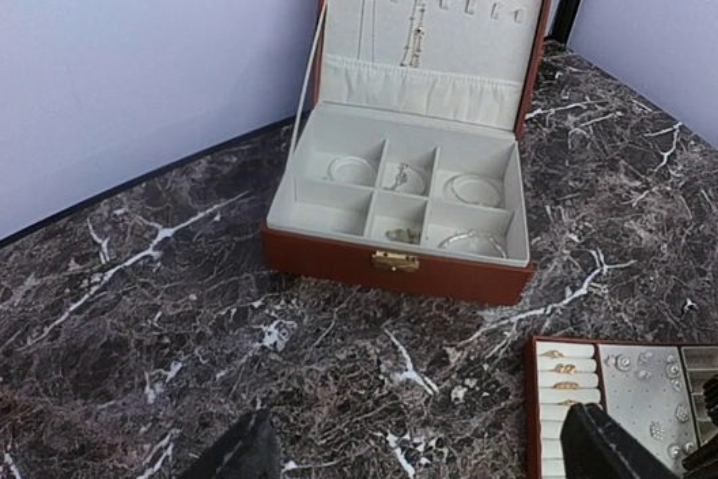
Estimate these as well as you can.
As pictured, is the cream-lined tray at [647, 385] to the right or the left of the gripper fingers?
right

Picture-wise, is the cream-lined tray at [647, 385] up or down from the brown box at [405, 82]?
down

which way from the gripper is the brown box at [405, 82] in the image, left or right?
left

